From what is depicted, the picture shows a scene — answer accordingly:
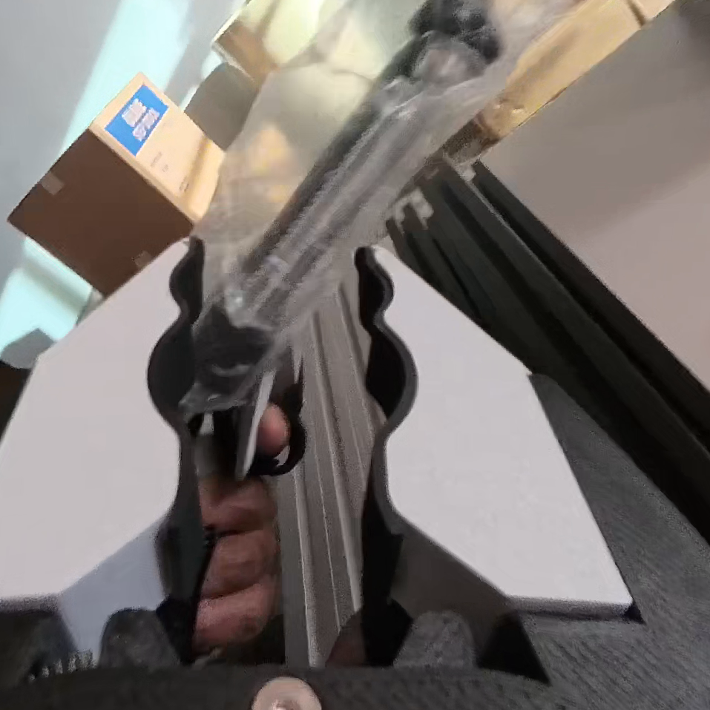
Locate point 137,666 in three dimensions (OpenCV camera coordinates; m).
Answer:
(-0.021, 0.029, 0.057)

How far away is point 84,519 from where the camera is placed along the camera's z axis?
0.227 feet

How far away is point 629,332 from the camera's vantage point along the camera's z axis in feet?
0.927

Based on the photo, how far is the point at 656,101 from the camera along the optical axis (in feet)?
1.353

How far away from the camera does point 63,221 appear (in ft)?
6.913

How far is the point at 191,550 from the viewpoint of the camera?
0.076 m

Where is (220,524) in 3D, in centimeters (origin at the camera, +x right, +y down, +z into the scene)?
(-6.1, 7.3, 26.3)

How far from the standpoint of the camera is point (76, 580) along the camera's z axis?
6.3 centimetres

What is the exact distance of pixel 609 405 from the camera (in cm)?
23.5

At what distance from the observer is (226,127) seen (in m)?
3.221

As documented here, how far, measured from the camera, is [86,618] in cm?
6.3
